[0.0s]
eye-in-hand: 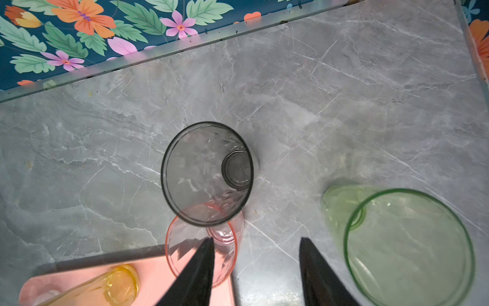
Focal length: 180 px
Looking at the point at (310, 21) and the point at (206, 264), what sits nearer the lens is the point at (206, 264).
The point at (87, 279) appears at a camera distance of 32.6 centimetres.
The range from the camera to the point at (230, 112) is 30.5 centimetres.
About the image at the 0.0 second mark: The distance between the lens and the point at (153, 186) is 32.1 centimetres.
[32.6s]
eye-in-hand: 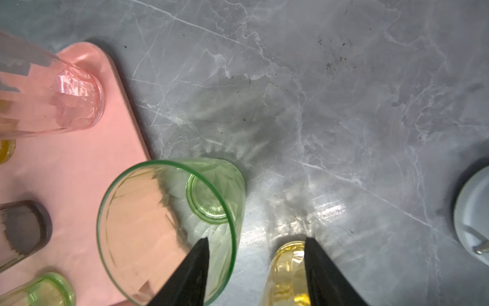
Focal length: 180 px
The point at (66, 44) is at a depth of 20.9 centimetres.
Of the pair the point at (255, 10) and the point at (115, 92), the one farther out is the point at (115, 92).
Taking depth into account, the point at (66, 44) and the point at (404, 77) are 35.5 centimetres apart.
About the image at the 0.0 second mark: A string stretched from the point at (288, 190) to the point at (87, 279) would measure 37.4 centimetres.
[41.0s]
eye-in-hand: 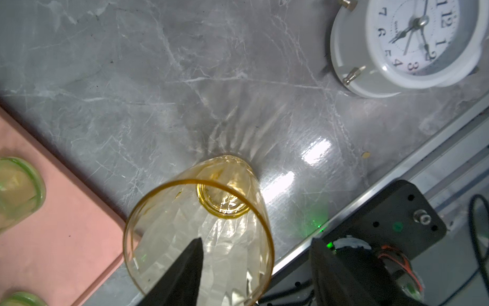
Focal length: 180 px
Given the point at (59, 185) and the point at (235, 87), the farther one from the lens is the point at (59, 185).
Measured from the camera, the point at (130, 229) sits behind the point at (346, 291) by 3.8 centimetres.
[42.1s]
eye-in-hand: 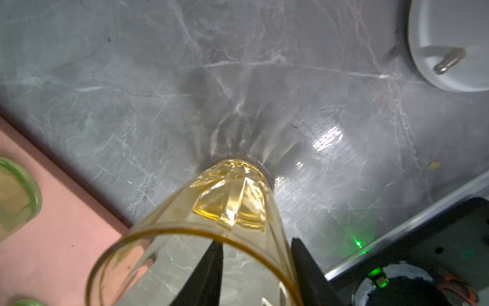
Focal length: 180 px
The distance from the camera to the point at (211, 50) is 12.4 centimetres.
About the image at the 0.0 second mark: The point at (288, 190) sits 27.7 centimetres from the camera.
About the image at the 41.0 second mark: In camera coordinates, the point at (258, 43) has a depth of 15.4 centimetres.
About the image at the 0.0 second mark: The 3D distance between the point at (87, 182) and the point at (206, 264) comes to 38.1 centimetres.
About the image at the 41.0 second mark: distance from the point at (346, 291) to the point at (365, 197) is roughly 14.5 centimetres
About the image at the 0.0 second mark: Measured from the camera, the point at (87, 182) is 34.5 centimetres away.
